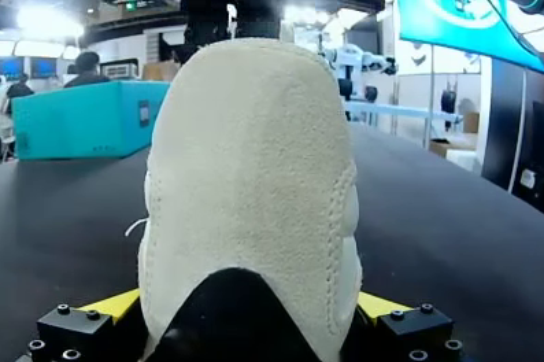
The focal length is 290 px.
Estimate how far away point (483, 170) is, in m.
1.474
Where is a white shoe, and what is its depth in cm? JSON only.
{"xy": [251, 178], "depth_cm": 7.2}
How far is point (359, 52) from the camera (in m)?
2.681
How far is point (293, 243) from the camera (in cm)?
7.0
